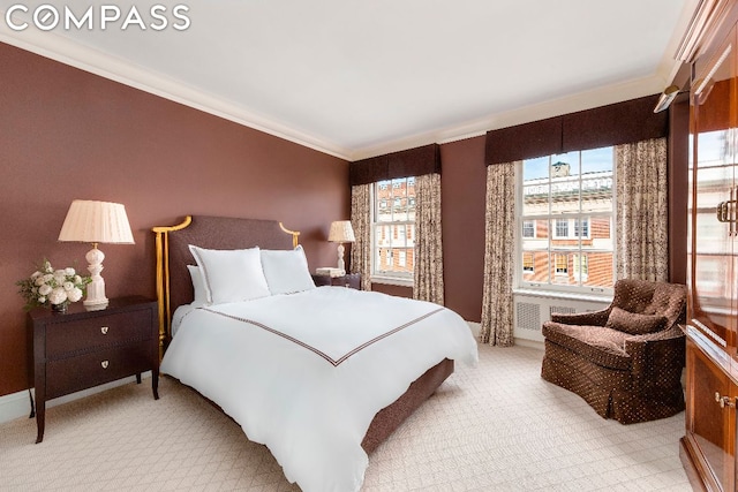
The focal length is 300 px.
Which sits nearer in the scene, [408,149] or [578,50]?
[578,50]

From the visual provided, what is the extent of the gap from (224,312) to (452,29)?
2.76m

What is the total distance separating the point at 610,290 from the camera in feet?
10.8

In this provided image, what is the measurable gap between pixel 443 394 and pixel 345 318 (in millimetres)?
1156

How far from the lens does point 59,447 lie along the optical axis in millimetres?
1884

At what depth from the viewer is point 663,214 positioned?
2855mm

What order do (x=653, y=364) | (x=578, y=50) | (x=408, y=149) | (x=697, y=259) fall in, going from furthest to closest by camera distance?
(x=408, y=149) > (x=578, y=50) > (x=653, y=364) > (x=697, y=259)

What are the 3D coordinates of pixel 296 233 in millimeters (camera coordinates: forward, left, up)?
(4285, 1015, 179)

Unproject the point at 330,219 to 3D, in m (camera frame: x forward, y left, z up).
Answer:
(4.94, 0.63, 0.43)

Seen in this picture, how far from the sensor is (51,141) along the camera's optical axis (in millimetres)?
2373

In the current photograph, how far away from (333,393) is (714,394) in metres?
1.72

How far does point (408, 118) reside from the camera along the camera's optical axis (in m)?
3.87

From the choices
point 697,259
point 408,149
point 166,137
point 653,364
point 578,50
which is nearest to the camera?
point 697,259

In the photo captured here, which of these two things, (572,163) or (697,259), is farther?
(572,163)

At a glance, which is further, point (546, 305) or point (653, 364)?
point (546, 305)

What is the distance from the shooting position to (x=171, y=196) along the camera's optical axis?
3.08 metres

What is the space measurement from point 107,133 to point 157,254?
113cm

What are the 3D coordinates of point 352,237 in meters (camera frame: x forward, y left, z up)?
(4.60, 0.25, 0.12)

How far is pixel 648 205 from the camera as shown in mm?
2955

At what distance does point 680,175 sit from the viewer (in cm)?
272

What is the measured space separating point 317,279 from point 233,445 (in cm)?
240

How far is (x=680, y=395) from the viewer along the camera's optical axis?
2.25m

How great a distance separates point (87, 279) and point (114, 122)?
1.44 metres
